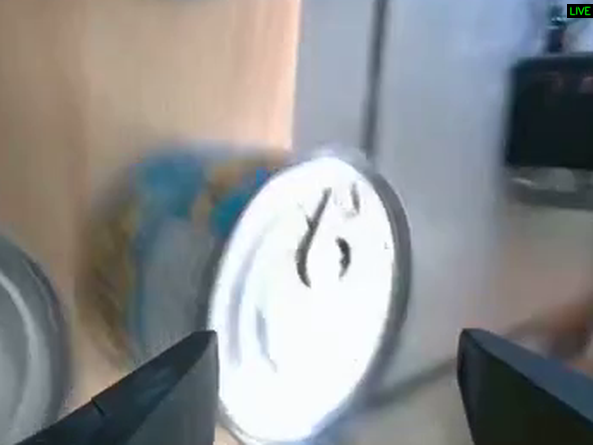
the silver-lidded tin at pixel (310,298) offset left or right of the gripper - Left 0.7cm
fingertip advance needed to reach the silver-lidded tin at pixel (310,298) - 4.2cm
